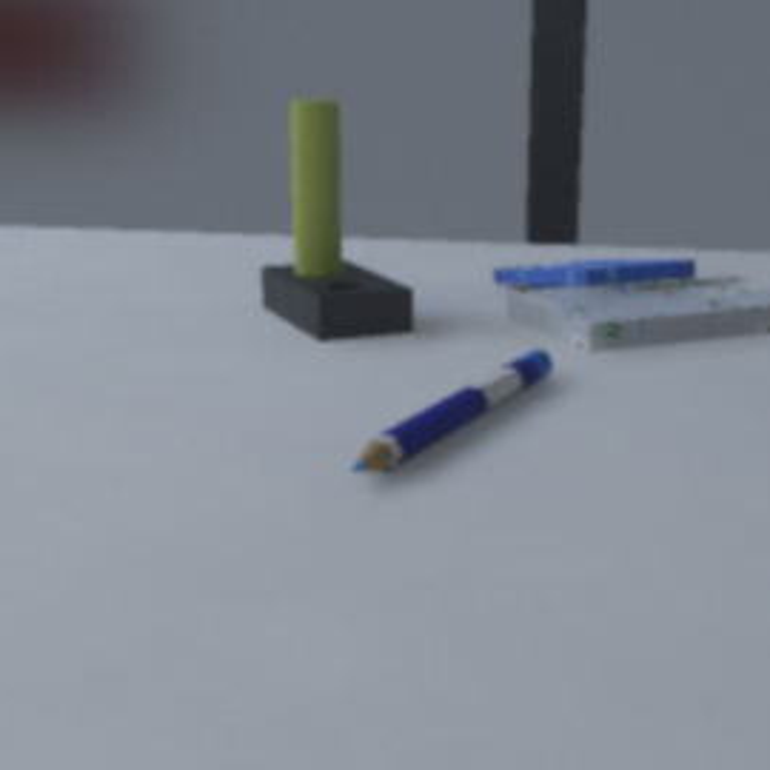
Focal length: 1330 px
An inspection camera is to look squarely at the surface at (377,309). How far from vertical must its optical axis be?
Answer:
~90 deg
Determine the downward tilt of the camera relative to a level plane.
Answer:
~15 deg
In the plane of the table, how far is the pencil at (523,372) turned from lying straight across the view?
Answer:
~62 deg
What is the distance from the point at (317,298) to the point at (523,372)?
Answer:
~9.9 cm
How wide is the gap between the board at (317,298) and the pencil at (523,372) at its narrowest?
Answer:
~7.3 cm
